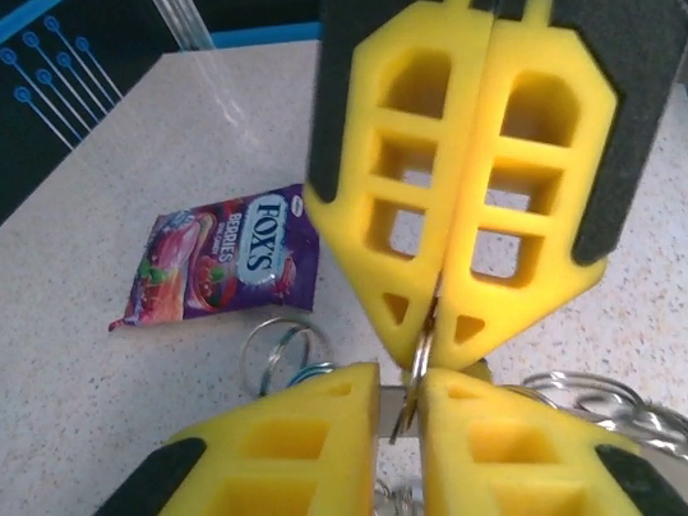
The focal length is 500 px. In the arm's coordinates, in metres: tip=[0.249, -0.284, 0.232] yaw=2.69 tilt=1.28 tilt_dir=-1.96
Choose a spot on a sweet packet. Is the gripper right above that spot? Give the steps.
Sweet packet: pixel (220, 261)
Going straight down, the gripper lands at: (398, 391)
Gap right in the image ≈ -0.186 m
Gap up in the image ≈ 0.210 m
Image right, in the arm's axes = (cos(yaw), sin(yaw)) = (cos(2.69), sin(2.69)) = (-0.900, 0.436)
Image up, in the arm's axes = (-sin(yaw), cos(yaw)) = (-0.436, -0.900)
Move = gap right · image right + gap up · image up = -0.186 · (-0.900, 0.436) + 0.210 · (-0.436, -0.900) = (0.076, -0.270) m
Goal = tip + move = (0.249, -0.284) + (0.076, -0.270) = (0.325, -0.554) m
Length of the move = √(0.076² + (-0.270)²) = 0.280 m
Lined up (within 0.02 m)? 0.280 ≥ 0.02, so no
